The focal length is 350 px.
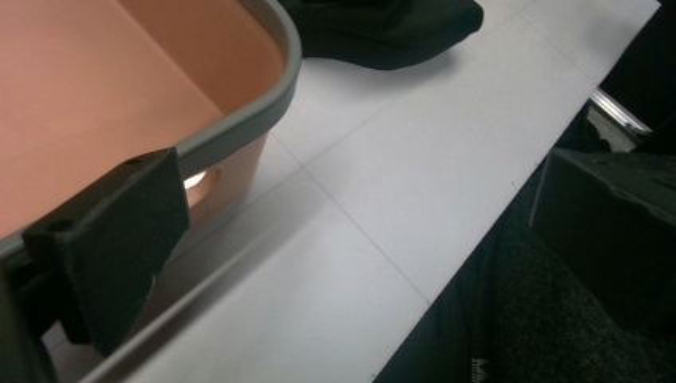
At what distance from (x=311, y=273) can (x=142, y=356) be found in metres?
0.082

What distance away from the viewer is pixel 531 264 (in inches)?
9.47

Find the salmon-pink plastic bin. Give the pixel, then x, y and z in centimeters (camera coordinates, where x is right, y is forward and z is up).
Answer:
(241,120), at (-3.0, 10.6, 2.2)

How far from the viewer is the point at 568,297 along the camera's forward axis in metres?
0.221

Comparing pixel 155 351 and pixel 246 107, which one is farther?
pixel 155 351

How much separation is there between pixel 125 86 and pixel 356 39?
14.3 centimetres

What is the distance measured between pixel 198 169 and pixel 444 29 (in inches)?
8.31

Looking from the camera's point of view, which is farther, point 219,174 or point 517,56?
point 517,56

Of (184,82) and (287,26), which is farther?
(184,82)

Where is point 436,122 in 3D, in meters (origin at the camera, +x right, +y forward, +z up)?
(0.072, 0.254, 0.051)

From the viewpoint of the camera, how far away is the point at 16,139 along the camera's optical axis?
0.546 ft

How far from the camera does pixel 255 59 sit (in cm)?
15.1

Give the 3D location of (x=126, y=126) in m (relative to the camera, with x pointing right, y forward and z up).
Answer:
(-0.114, 0.186, 0.035)

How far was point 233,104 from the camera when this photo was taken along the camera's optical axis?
0.187m

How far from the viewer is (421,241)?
0.208 m

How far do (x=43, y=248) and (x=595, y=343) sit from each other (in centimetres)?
25.9

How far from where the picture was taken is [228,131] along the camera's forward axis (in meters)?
0.104

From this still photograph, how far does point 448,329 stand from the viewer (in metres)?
0.248
